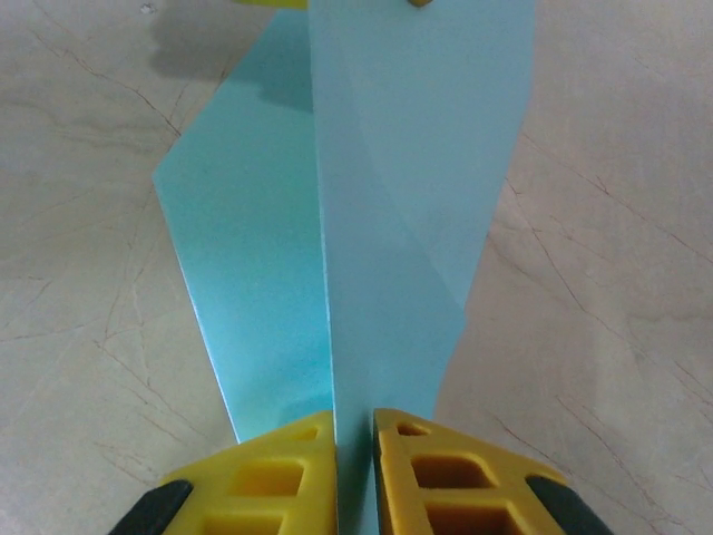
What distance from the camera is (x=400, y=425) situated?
0.270ft

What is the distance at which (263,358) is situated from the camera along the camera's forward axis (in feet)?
0.365

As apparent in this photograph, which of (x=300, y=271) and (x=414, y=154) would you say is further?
(x=414, y=154)

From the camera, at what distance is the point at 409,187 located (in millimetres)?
140

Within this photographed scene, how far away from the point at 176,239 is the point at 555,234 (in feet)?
0.402

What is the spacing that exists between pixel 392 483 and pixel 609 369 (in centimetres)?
10.7

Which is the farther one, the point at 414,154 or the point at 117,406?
the point at 414,154

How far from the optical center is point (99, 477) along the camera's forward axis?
3.80 inches

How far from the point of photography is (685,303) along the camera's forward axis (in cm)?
15.5

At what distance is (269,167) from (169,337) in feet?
0.183

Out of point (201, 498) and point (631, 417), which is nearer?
point (201, 498)

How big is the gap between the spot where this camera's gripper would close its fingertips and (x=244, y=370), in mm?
34

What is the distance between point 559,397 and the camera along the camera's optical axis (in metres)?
0.130

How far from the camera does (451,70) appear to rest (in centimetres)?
16.3

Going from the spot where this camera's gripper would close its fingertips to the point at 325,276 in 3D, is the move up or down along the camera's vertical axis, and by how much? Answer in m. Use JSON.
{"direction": "up", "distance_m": 0.033}

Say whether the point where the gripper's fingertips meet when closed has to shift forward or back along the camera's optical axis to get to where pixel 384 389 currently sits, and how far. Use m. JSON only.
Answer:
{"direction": "forward", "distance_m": 0.023}

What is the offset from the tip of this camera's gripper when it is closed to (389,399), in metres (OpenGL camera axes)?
(0.008, 0.001, -0.022)

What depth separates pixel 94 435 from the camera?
9.9cm

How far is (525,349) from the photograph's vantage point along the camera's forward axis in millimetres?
133

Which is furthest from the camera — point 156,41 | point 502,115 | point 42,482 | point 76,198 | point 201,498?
point 502,115

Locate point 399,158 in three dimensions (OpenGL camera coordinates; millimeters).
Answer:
(16, 36, -143)

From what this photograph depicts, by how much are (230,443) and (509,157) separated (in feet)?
0.428

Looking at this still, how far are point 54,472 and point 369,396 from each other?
0.073m

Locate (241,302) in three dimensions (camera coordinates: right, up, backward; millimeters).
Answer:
(-29, -9, -115)

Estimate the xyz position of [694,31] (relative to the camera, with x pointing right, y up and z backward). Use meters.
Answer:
(0.171, 0.118, -0.216)

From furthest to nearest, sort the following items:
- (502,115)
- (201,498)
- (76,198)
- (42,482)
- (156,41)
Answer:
1. (502,115)
2. (156,41)
3. (76,198)
4. (42,482)
5. (201,498)
